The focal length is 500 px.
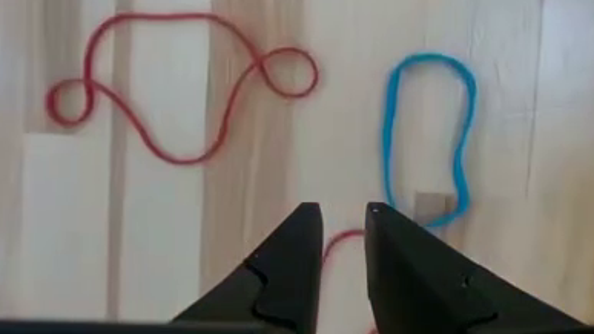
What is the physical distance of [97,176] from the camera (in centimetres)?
22.3

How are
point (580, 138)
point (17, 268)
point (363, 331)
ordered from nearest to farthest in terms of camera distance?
point (580, 138) → point (363, 331) → point (17, 268)

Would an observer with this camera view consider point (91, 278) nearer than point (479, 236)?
No

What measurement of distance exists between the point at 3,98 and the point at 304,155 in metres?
0.14

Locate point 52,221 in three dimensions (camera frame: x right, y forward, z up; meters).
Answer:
(-0.112, 0.229, -0.025)

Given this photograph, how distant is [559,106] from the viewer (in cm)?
19.1

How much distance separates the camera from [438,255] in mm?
78

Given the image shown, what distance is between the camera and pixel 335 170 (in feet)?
0.68

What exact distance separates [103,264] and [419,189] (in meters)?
0.14

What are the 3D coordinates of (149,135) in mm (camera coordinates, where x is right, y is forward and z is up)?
(-65, 217, 14)

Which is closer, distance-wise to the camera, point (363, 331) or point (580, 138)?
point (580, 138)

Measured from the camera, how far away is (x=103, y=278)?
0.23m

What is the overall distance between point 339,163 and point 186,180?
0.07m

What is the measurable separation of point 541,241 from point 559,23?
8.5cm

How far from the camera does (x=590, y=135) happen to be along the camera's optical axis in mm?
190

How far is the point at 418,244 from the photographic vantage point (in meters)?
0.08

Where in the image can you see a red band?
(172, 89)

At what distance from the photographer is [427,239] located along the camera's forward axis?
0.09 meters
